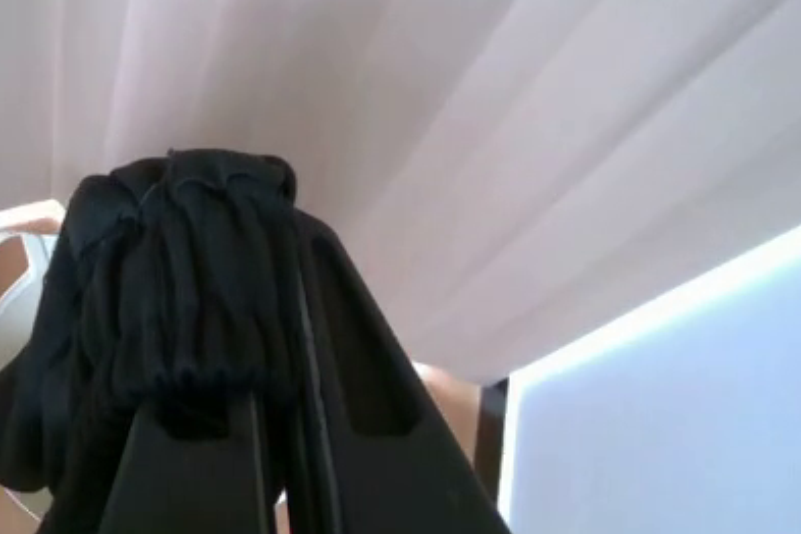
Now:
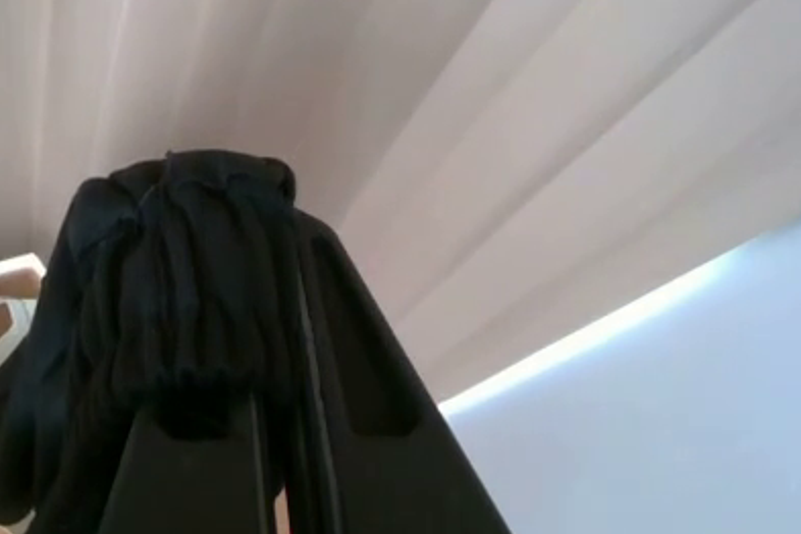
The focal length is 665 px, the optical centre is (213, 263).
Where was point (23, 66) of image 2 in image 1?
out of view
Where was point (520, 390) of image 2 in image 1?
[634, 344]
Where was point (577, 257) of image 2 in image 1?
[734, 166]
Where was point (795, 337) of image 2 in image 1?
out of view
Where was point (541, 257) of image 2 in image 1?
[683, 169]
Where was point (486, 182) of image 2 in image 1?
[625, 64]
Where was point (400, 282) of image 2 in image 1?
[491, 213]
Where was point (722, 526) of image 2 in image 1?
out of view
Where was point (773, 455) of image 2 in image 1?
out of view
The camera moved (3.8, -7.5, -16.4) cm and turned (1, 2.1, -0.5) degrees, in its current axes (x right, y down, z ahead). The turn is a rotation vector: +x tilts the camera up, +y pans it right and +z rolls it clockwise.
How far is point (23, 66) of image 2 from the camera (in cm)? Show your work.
Same point in image 1: out of view, so can't triangulate
Depth by eye ≈ 91.0 cm
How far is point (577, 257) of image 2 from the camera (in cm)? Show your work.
Same point in image 1: (734, 166)
Lens distortion: too large to triangulate
Depth by eye ≈ 85.7 cm
